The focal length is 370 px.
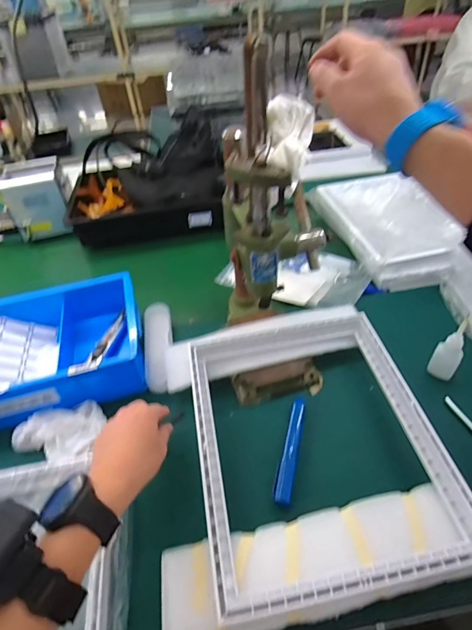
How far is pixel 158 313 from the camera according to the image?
0.660 m

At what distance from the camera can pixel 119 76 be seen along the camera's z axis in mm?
2231

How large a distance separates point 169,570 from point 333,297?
474 mm

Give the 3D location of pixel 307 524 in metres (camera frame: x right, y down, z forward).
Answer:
(0.076, 0.223, 0.403)

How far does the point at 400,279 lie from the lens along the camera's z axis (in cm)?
67.0

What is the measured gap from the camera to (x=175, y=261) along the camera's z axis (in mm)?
896

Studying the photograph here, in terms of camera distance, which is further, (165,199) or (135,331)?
(165,199)

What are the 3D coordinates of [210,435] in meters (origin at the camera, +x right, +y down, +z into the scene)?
(-0.031, 0.148, 0.464)

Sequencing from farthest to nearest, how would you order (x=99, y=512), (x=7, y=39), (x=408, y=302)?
(x=7, y=39), (x=408, y=302), (x=99, y=512)

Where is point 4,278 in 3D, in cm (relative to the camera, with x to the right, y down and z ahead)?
(-57.1, -9.2, 91.6)

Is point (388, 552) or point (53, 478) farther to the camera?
point (53, 478)

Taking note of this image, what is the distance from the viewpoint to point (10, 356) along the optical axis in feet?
1.925

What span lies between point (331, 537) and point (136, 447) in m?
0.221

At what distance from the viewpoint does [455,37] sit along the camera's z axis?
1.112 m

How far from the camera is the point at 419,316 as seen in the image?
64.8cm

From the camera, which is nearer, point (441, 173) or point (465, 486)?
point (441, 173)

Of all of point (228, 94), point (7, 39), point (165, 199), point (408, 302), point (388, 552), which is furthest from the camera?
point (7, 39)

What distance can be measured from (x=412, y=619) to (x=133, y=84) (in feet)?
9.183

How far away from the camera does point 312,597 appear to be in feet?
1.124

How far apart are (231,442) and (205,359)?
12.0 cm

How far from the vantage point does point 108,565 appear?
0.404 meters

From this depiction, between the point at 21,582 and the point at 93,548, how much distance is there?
0.175 ft

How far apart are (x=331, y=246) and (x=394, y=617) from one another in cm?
66.3
